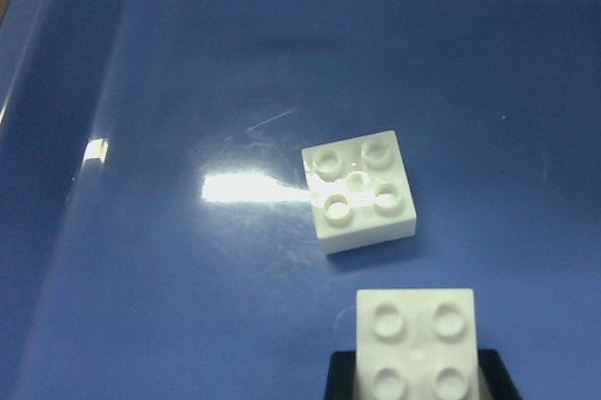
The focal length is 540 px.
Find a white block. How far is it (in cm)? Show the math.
Pixel: (416, 349)
Endpoints: (356, 352), (476, 352)
Size in the image = 476 − 356 = 120 px
Physical size ≈ 3.1 cm
Distance from the camera = focal length × physical size ÷ size in the image = 540 × 3.1 ÷ 120 = 13.9 cm
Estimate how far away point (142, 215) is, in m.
0.193
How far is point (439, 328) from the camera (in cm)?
14.3
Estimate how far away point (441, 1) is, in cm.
22.1
